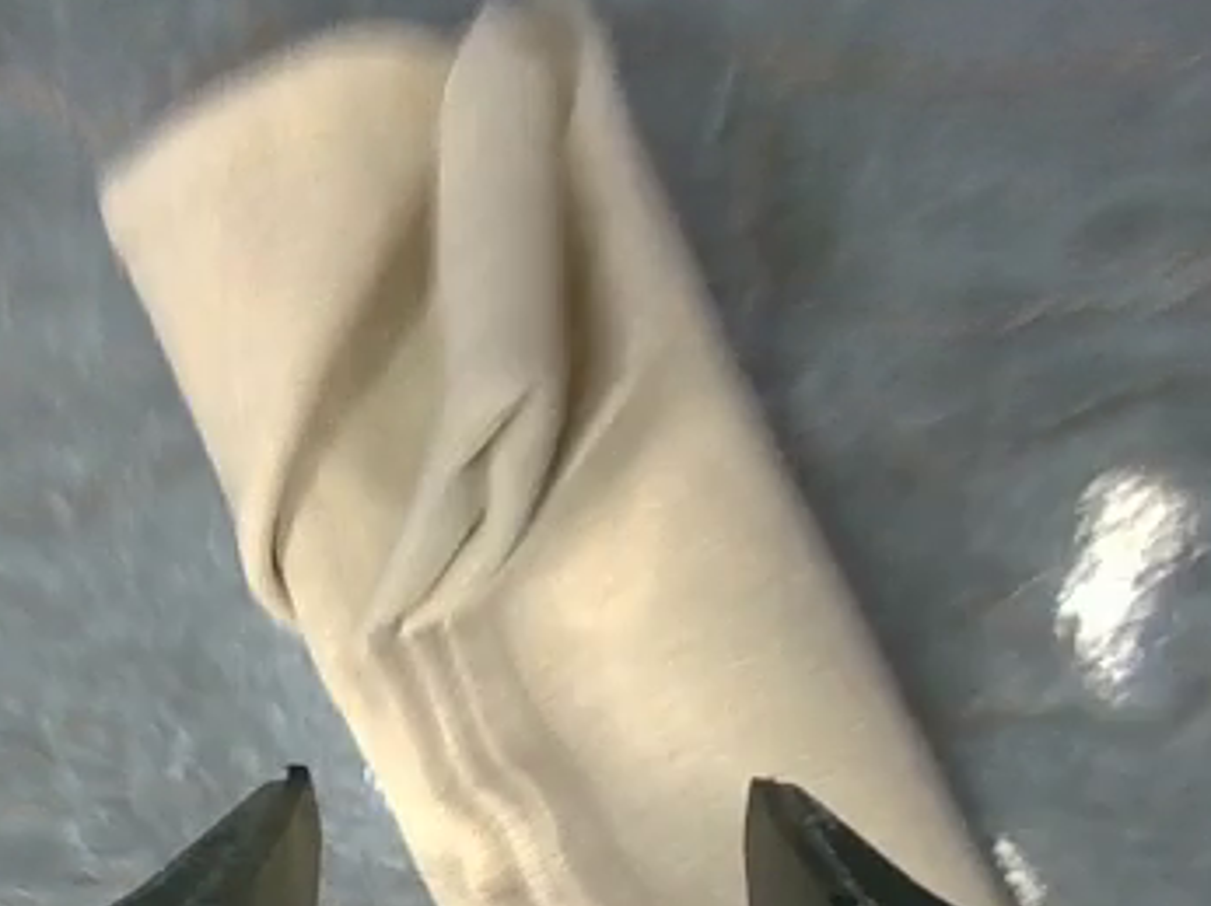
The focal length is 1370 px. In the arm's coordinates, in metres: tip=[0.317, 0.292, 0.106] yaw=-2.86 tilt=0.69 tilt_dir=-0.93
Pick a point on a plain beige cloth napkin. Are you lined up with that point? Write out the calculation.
Plain beige cloth napkin: pixel (404, 253)
Where the gripper would land, going straight down: (664, 654)
Gap right in the image: about -0.040 m
Gap up in the image: about 0.062 m
Image right, in the arm's axes = (cos(yaw), sin(yaw)) = (cos(-2.86), sin(-2.86)) = (-0.961, -0.278)
Image up, in the arm's axes = (-sin(yaw), cos(yaw)) = (0.278, -0.961)
Move = gap right * image right + gap up * image up = -0.040 * (-0.961, -0.278) + 0.062 * (0.278, -0.961) = (0.056, -0.048) m
New position = tip + move = (0.317, 0.292) + (0.056, -0.048) = (0.373, 0.244) m
Distance to move = sqrt(0.056^2 + (-0.048)^2) = 0.074 m
Lined up (within 0.02 m)? 0.074 >= 0.02, so no
